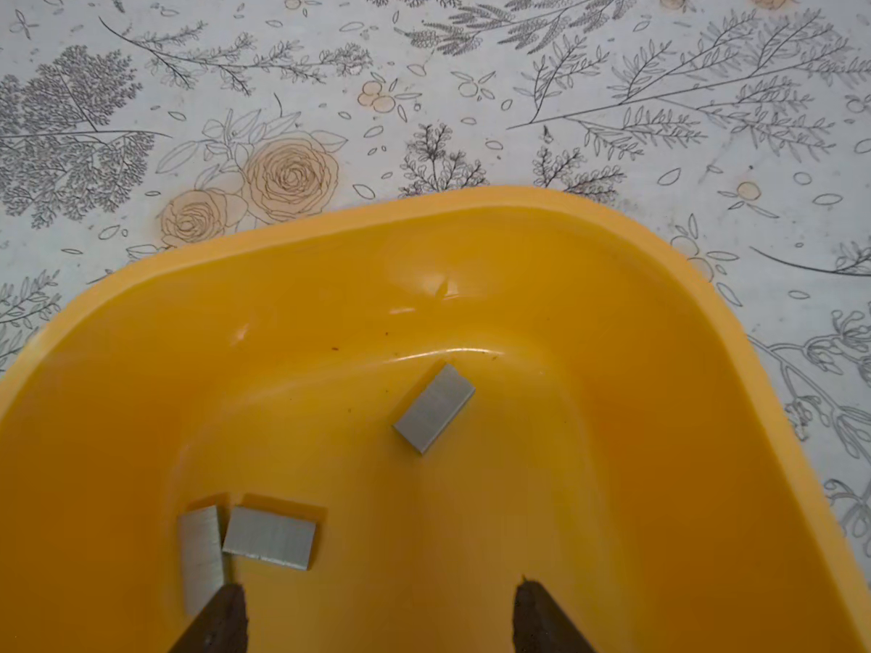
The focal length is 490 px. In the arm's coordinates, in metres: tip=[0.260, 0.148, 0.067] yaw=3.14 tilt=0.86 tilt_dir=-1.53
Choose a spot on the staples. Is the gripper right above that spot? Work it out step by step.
Staples: pixel (435, 406)
Going straight down, the gripper lands at: (385, 590)
Gap right in the picture ≈ 0.017 m
Gap up in the picture ≈ 0.050 m
Picture right, in the arm's axes = (cos(yaw), sin(yaw)) = (cos(3.14), sin(3.14)) = (-1.000, 0.002)
Picture up, in the arm's axes = (-sin(yaw), cos(yaw)) = (-0.002, -1.000)
Move = gap right * picture right + gap up * picture up = 0.017 * (-1.000, 0.002) + 0.050 * (-0.002, -1.000) = (-0.017, -0.050) m
New position = tip + move = (0.260, 0.148) + (-0.017, -0.050) = (0.243, 0.098) m
Length of the move = sqrt((-0.017)^2 + (-0.050)^2) = 0.053 m
Lined up (within 0.02 m)? 0.053 >= 0.02, so no
